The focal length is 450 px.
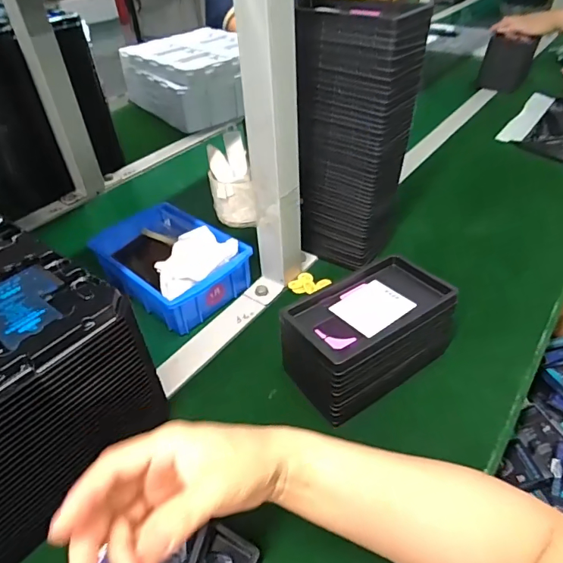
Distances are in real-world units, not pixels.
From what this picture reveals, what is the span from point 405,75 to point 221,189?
243 millimetres

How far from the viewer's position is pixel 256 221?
551 mm

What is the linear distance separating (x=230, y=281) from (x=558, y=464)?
1.806 feet

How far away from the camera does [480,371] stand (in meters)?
0.48

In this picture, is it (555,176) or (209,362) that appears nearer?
(209,362)

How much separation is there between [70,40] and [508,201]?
2.480ft

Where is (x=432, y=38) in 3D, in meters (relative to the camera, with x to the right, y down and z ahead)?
(0.570, -0.920, 1.676)

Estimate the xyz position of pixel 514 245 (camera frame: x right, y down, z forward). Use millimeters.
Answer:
(315, -49, 604)

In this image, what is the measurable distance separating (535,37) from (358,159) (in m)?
1.00

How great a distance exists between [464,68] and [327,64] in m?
1.30

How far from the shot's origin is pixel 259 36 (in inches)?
16.01

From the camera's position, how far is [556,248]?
0.60m

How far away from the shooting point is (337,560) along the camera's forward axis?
342 millimetres

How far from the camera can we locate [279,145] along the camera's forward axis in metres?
0.47

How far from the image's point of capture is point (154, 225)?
65.8 centimetres

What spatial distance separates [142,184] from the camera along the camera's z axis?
0.89 meters

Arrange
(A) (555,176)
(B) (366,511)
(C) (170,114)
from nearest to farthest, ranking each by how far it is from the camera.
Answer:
1. (B) (366,511)
2. (A) (555,176)
3. (C) (170,114)

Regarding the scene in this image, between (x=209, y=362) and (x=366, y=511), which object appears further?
(x=209, y=362)

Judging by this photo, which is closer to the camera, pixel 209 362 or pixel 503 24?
pixel 209 362

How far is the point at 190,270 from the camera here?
0.55 m

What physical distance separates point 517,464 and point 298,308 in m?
0.47

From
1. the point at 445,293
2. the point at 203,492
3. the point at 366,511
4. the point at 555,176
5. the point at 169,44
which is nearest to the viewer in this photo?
the point at 203,492

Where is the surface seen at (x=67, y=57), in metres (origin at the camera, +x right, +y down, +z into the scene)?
(-0.344, -0.360, 0.712)
